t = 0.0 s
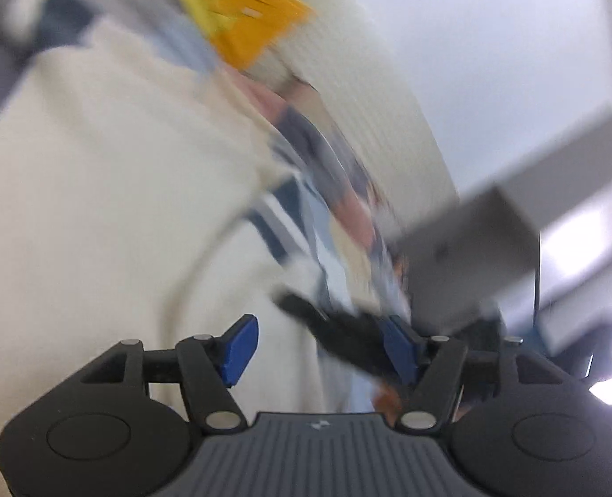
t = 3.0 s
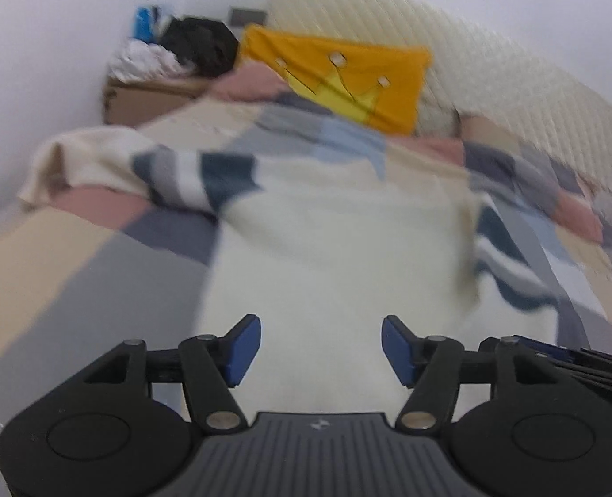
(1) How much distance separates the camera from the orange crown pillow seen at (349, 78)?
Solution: Approximately 95.5 cm
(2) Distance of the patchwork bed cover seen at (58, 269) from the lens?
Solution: Approximately 29.2 cm
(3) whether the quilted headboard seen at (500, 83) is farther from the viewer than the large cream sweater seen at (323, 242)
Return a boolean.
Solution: True
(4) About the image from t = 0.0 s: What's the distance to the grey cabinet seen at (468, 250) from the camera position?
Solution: Approximately 191.1 cm
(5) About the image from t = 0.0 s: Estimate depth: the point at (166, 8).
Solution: Approximately 54.3 cm
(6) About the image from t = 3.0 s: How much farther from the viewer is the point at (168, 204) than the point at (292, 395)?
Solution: Approximately 17.8 cm
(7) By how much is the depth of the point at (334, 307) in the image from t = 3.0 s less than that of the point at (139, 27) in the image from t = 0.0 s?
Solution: 13.3 cm
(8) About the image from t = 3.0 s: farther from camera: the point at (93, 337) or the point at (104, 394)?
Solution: The point at (93, 337)
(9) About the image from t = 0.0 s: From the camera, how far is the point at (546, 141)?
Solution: Approximately 155.3 cm
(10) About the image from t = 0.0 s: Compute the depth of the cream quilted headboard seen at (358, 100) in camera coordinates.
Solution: Approximately 120.0 cm
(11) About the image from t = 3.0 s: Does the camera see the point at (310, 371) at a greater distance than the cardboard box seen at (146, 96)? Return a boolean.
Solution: False
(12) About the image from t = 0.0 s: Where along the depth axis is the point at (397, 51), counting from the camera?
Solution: Approximately 115.6 cm
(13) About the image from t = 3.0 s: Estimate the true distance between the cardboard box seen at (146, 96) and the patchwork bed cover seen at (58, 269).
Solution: Approximately 91.9 cm
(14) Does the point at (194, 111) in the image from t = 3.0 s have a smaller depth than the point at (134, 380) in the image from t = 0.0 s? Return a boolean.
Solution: False
